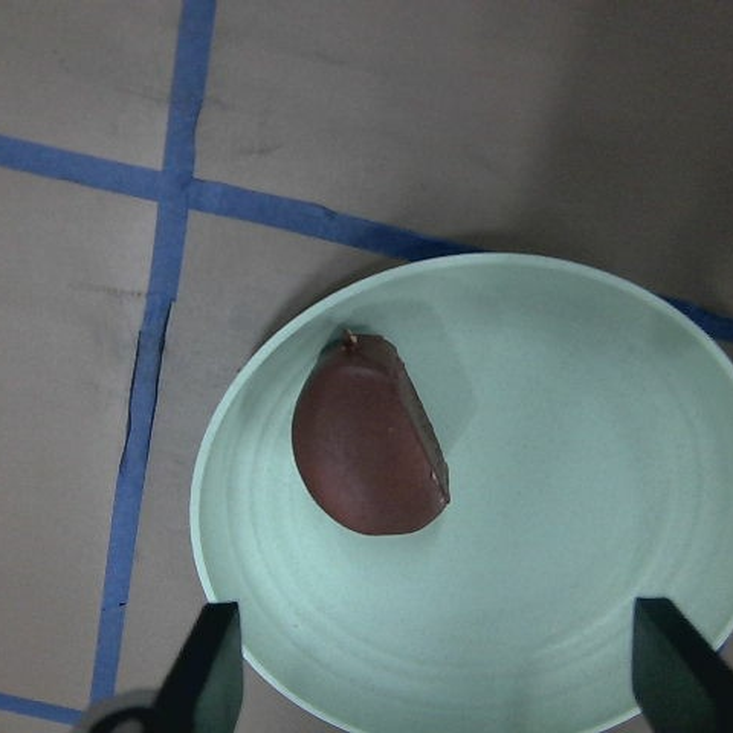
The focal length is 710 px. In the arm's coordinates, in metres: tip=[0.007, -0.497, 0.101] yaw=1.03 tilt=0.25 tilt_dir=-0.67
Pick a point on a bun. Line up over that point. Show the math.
Bun: at (367, 454)
Spot straight below the gripper: (424, 482)
Gap right in the picture ≈ -0.018 m
Gap up in the picture ≈ 0.010 m
Picture right, in the arm's axes = (cos(yaw), sin(yaw)) = (cos(1.03), sin(1.03)) = (0.515, 0.857)
Picture up, in the arm's axes = (-sin(yaw), cos(yaw)) = (-0.857, 0.515)
Move = gap right × picture right + gap up × picture up = -0.018 × (0.515, 0.857) + 0.010 × (-0.857, 0.515) = (-0.018, -0.010) m
New position = tip + move = (0.007, -0.497) + (-0.018, -0.010) = (-0.011, -0.507) m
Length of the move = √((-0.018)² + (-0.010)²) = 0.021 m
Already lined up (within 0.02 m)? 0.021 ≥ 0.02, so no
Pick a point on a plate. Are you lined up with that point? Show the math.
Plate: at (603, 457)
Spot straight below the gripper: (424, 482)
Gap right in the picture ≈ 0.066 m
Gap up in the picture ≈ -0.009 m (as if seen from straight overhead; perspective puts the point's pixel above the landing spot)
Picture right, in the arm's axes = (cos(yaw), sin(yaw)) = (cos(1.03), sin(1.03)) = (0.515, 0.857)
Picture up, in the arm's axes = (-sin(yaw), cos(yaw)) = (-0.857, 0.515)
Move = gap right × picture right + gap up × picture up = 0.066 × (0.515, 0.857) + (-0.009) × (-0.857, 0.515) = (0.042, 0.052) m
New position = tip + move = (0.007, -0.497) + (0.042, 0.052) = (0.049, -0.445) m
Length of the move = √(0.042² + 0.052²) = 0.067 m
Lined up (within 0.02 m)? 0.067 ≥ 0.02, so no
